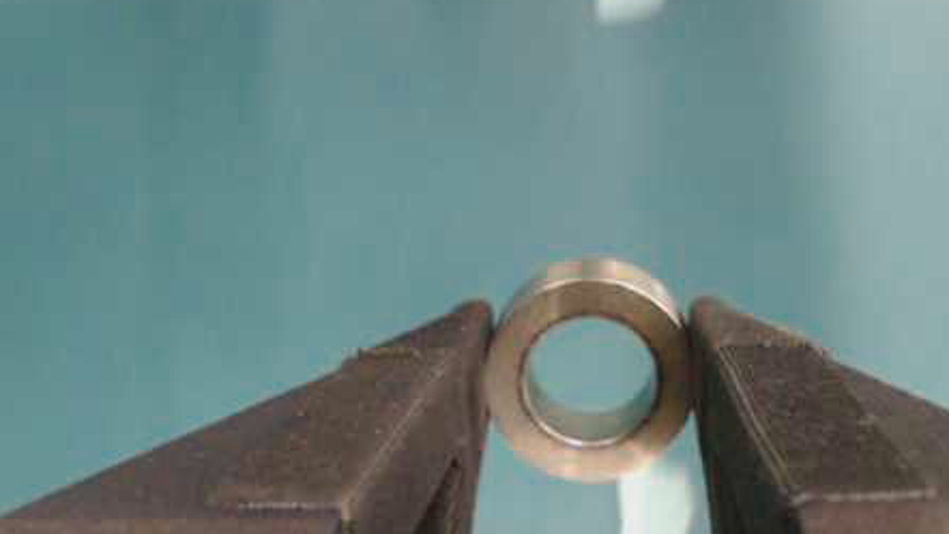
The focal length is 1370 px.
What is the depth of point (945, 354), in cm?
21.6
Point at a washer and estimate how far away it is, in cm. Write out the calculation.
Position in the image: (589, 451)
Endpoints: (587, 260), (587, 481)
Size in pixels = 481 - 260 = 221 px
True size ≈ 2.6 cm
Distance = focal length * true size / size in pixels = 1370 * 2.6 / 221 = 16.1 cm
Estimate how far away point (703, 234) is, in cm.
21.9
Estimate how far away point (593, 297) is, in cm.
15.8
